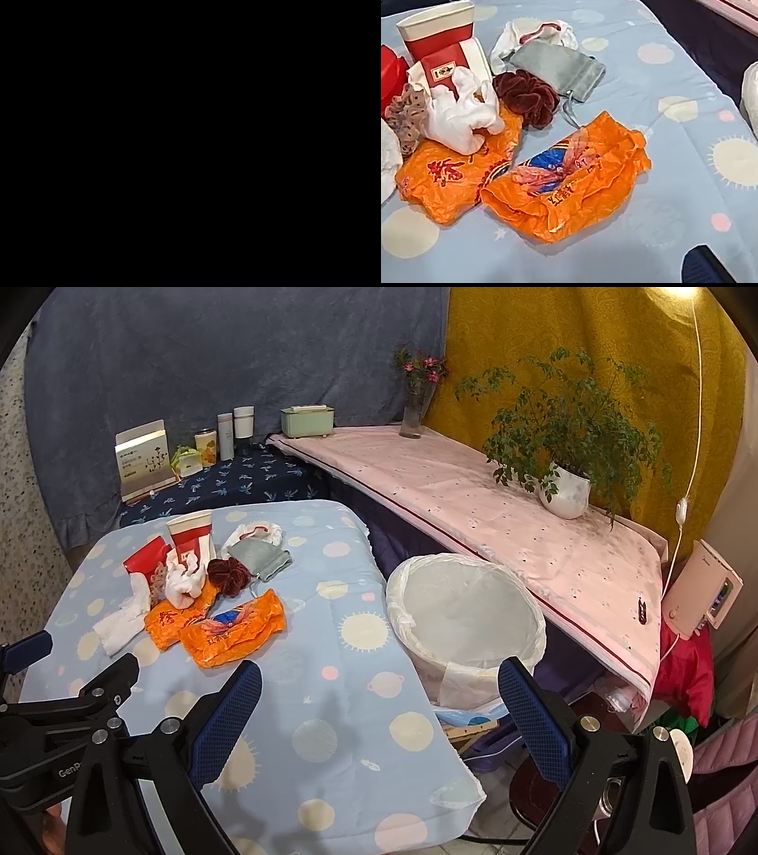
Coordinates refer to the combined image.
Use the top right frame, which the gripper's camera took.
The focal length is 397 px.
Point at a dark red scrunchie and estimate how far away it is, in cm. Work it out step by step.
Location: (525, 97)
Edge pixels: (505, 71), (551, 121)
Span in the image = sqrt((551 - 505)^2 + (121 - 71)^2) = 68 px
True span: about 6.5 cm
Depth = focal length * true span / span in the image = 397 * 6.5 / 68 = 37.9 cm
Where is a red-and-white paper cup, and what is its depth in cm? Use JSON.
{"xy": [442, 32], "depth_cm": 41.8}
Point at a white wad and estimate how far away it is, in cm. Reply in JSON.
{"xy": [460, 114], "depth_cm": 33.8}
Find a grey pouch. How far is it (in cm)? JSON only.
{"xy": [560, 69], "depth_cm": 44.0}
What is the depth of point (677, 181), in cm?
33.9
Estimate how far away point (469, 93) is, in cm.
37.8
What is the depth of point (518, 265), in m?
0.293
